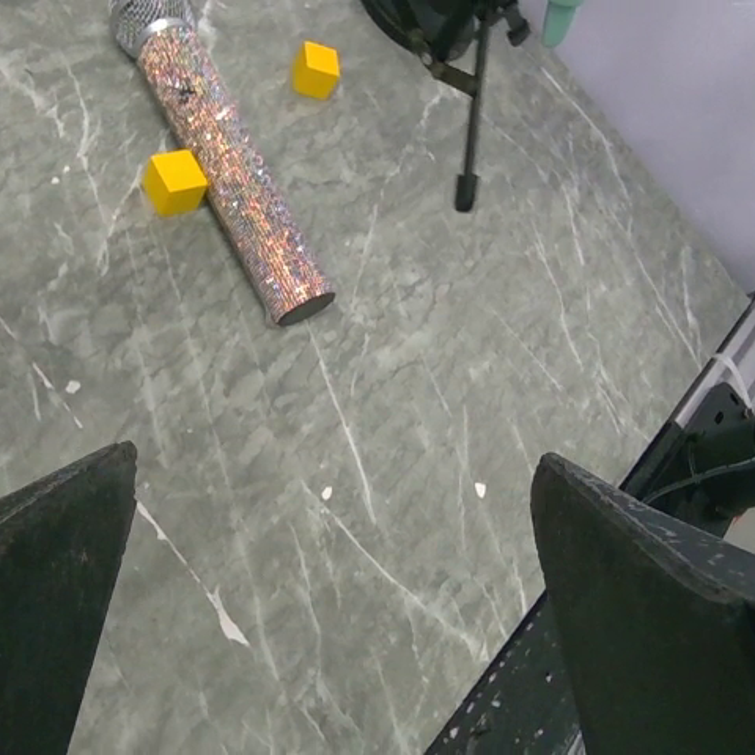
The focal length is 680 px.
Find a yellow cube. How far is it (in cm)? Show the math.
Position in the image: (173, 181)
Opposite edges: (158, 155), (189, 209)
Size in pixels = √((189 − 158)² + (209 − 155)²) = 62 px
True size ≈ 3.4 cm
Distance from the camera = focal length × true size / size in pixels = 680 × 3.4 / 62 = 37.3 cm
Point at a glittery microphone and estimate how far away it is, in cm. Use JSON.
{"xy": [276, 243], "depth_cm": 38.1}
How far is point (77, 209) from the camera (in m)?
0.371
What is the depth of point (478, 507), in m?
0.422
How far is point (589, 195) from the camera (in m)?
0.614
